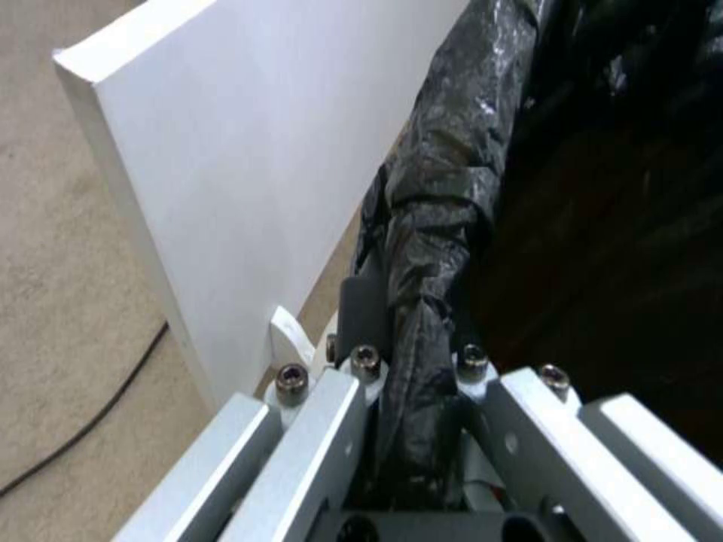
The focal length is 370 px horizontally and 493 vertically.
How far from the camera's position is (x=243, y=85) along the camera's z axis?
27.7cm

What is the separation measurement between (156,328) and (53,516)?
21.2 centimetres

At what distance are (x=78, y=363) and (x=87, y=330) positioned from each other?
4.3 centimetres

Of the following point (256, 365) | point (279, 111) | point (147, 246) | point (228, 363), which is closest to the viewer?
point (147, 246)

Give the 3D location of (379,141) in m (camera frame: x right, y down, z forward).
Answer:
(0.034, -0.182, 0.697)

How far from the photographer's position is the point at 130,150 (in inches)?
8.20

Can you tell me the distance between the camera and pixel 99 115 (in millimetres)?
189

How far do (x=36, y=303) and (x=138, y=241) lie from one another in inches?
18.91

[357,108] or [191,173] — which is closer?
[191,173]

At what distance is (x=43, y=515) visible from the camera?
0.451 metres

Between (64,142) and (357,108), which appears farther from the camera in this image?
(64,142)

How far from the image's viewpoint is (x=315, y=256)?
581 mm

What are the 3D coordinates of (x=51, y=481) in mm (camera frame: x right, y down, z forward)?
(-396, 203, 467)

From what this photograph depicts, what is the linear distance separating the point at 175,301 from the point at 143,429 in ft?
0.983

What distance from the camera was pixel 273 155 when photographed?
0.356 meters

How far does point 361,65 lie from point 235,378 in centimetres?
34.3

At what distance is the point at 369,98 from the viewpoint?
0.564m

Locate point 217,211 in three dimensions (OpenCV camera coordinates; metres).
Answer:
(-0.118, -0.036, 0.302)

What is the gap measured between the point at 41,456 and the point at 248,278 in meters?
0.358

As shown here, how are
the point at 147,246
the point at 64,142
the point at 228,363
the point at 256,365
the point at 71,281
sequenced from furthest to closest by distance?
the point at 64,142 → the point at 71,281 → the point at 256,365 → the point at 228,363 → the point at 147,246

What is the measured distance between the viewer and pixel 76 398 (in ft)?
1.695

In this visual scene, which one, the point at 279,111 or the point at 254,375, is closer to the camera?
the point at 279,111

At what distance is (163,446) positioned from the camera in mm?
501
